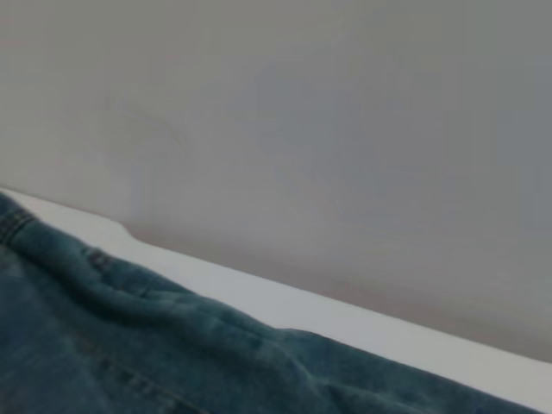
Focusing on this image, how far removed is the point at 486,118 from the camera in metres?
0.304

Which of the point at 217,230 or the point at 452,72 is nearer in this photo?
the point at 452,72

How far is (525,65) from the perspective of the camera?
28.6 centimetres

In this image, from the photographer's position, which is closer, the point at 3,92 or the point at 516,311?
the point at 516,311

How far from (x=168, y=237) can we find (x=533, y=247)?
28.1 centimetres

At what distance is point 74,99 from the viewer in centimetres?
44.0

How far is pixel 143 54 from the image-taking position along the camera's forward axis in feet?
1.287

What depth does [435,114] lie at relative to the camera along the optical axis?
0.315 meters

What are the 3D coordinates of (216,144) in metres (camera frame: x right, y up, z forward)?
(-0.050, 0.048, 0.395)

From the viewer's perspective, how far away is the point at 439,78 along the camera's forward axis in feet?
1.008

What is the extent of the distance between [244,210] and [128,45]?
0.496 ft

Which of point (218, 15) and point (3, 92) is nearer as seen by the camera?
point (218, 15)

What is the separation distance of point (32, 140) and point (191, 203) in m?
0.173

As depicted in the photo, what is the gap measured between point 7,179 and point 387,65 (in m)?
0.390

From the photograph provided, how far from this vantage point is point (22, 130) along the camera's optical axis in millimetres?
481

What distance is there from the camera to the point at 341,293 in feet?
1.283

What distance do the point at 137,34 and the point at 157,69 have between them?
0.091ft

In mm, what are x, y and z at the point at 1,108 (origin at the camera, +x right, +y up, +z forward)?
(-257, 92, 483)

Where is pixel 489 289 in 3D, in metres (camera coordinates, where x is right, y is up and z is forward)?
(0.133, -0.052, 0.339)

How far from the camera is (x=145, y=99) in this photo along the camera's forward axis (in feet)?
1.340

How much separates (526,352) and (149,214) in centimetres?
30.6
